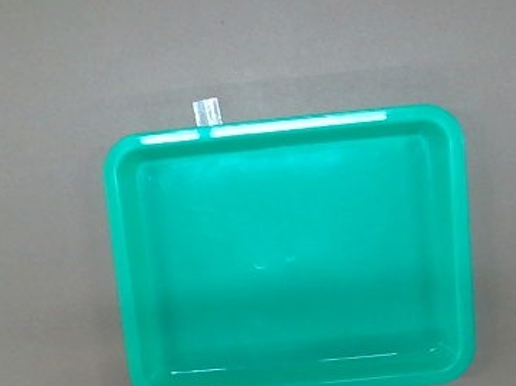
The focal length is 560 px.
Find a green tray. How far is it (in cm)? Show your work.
Location: (292, 251)
Edge pixels: (116, 274), (467, 240)
Apparent size = √((467 - 116)² + (274 - 240)²) = 353 px
Real size ≈ 32.8 cm
Distance = focal length · real size / apparent size = 560 · 32.8 / 353 = 52.0 cm
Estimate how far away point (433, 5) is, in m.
0.52
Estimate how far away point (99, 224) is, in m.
0.55
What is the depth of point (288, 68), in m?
0.53
